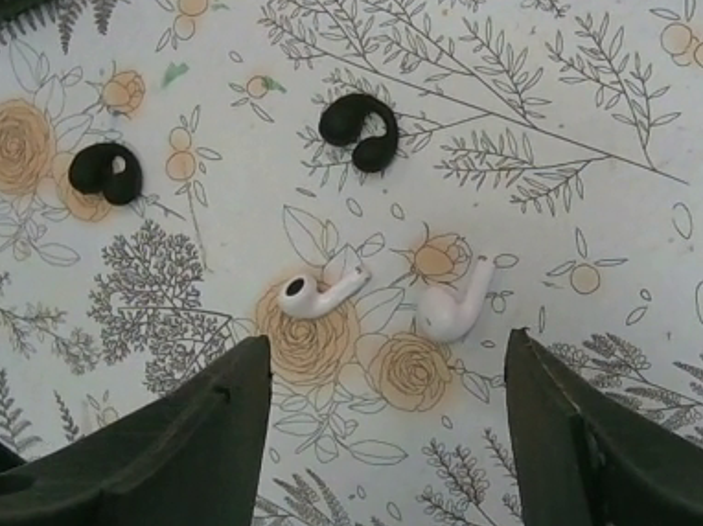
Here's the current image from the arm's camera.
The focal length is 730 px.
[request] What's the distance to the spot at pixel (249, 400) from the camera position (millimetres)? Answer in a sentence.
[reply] The spot at pixel (249, 400) is at a depth of 128 millimetres.
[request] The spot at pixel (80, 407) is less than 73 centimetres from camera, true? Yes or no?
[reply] yes
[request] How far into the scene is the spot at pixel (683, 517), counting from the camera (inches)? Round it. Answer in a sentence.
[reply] Relative to the camera, the spot at pixel (683, 517) sits at a depth of 2 inches.
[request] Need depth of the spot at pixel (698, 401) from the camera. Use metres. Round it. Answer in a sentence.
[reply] From the viewpoint of this photo, the spot at pixel (698, 401) is 0.21 metres away.
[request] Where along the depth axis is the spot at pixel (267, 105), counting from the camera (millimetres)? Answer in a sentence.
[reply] Looking through the camera, the spot at pixel (267, 105) is about 259 millimetres away.
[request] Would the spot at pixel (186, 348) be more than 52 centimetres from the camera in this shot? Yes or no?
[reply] no
